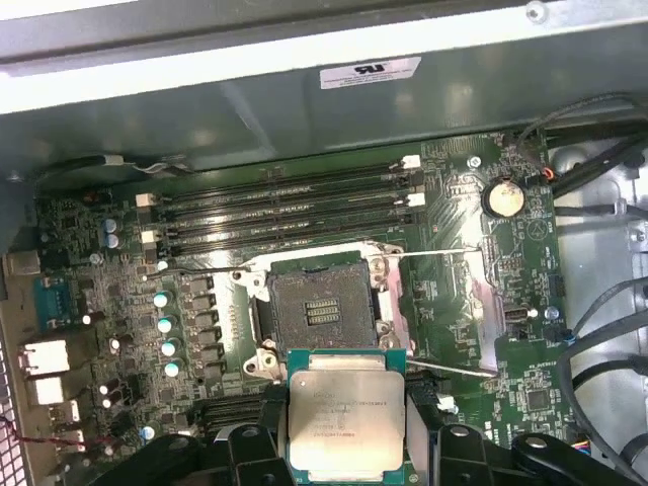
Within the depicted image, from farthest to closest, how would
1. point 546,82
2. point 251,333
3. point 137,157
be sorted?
point 251,333 → point 137,157 → point 546,82

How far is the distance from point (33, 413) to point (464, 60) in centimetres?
26.7

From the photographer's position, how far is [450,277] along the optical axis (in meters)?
0.24

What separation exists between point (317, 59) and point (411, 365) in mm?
197

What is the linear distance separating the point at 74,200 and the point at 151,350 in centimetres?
10.1

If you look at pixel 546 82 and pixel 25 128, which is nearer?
pixel 25 128

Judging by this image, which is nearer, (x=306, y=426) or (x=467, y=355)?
(x=306, y=426)

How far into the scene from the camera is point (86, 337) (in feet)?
0.76

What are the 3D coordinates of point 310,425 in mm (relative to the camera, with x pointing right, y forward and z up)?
(-5, 144, -64)

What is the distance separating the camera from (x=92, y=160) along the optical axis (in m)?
0.18

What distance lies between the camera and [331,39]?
0.09 meters

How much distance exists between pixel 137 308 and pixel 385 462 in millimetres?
170

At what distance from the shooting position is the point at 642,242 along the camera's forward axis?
0.811 feet

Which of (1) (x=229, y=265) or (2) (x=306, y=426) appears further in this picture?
(1) (x=229, y=265)

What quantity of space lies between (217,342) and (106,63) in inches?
7.22

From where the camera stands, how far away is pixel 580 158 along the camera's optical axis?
0.25m

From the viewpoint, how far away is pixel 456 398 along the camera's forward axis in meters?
0.24

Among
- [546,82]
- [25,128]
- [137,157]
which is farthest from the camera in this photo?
[137,157]

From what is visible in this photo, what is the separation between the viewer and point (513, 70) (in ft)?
0.46

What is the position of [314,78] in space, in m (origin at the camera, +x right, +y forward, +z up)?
(-0.003, 0.122, 0.052)

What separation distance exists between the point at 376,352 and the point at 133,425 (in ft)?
0.58

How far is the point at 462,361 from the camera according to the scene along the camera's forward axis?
24.1 centimetres

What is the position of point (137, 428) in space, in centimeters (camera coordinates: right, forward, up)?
(-11.4, 24.2, -11.1)
